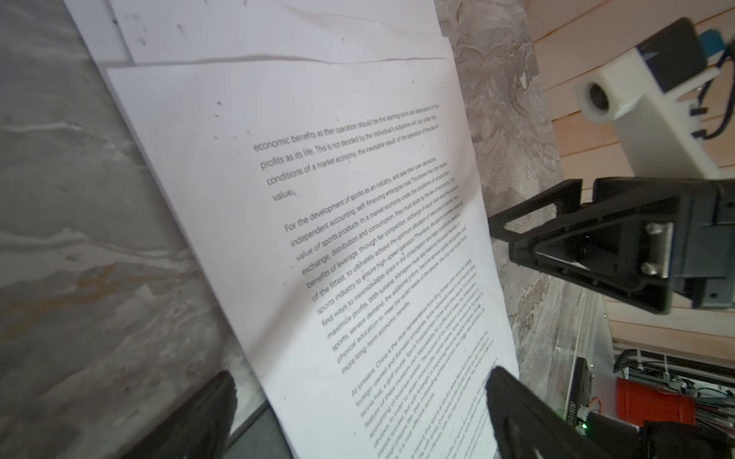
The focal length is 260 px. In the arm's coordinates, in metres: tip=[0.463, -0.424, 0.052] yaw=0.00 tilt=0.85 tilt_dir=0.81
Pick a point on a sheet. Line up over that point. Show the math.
Sheet: at (312, 163)
Where the gripper would land: (313, 360)
Gap right in the picture ≈ -0.003 m
Gap up in the picture ≈ 0.087 m
Picture right, in the arm's axes = (cos(yaw), sin(yaw)) = (cos(0.00), sin(0.00)) = (1.000, 0.000)
Picture up, in the arm's axes = (-sin(yaw), cos(yaw)) = (0.000, 1.000)
Move = gap right × picture right + gap up × picture up = -0.003 × (1.000, 0.000) + 0.087 × (0.000, 1.000) = (-0.003, 0.087) m
Target = tip + move = (0.463, -0.424) + (-0.003, 0.087) = (0.460, -0.337) m
Distance to move = √((-0.003)² + 0.087²) = 0.087 m
Lined up already (within 0.02 m)? 0.087 ≥ 0.02, so no
